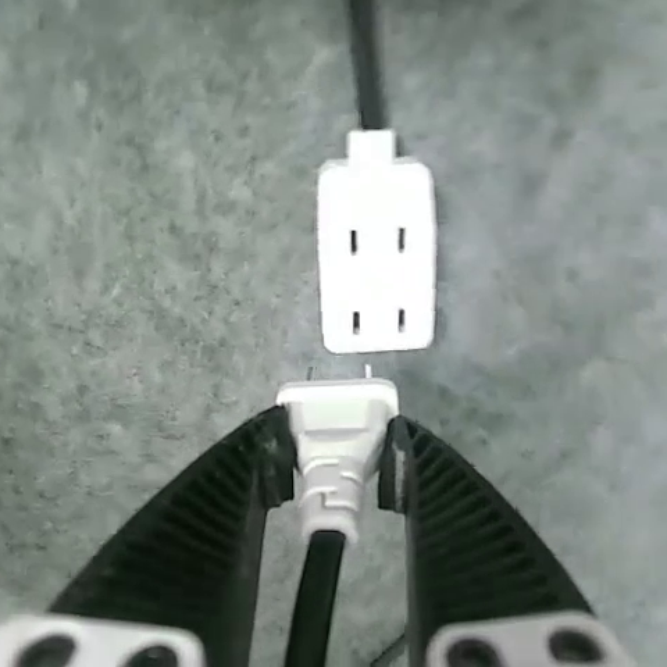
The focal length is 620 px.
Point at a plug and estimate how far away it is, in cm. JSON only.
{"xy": [335, 412], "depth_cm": 13.1}
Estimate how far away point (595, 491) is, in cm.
20.8
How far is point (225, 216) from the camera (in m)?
0.165
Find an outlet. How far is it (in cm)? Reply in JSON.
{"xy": [377, 256], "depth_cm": 15.1}
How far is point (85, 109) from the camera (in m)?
0.153
